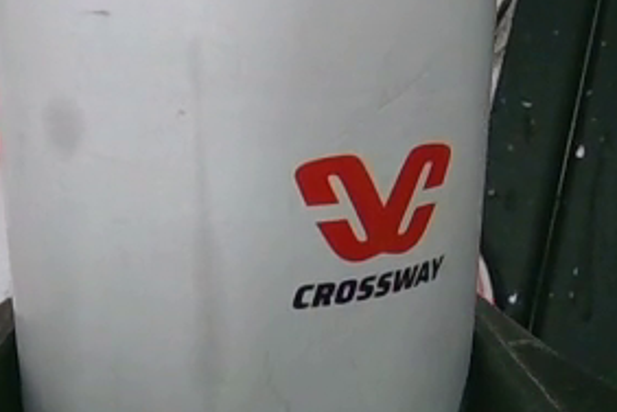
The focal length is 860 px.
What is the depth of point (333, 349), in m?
0.093
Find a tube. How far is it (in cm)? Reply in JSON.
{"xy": [243, 215], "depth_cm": 8.7}
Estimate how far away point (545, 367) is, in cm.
10.7
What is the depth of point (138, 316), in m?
0.091
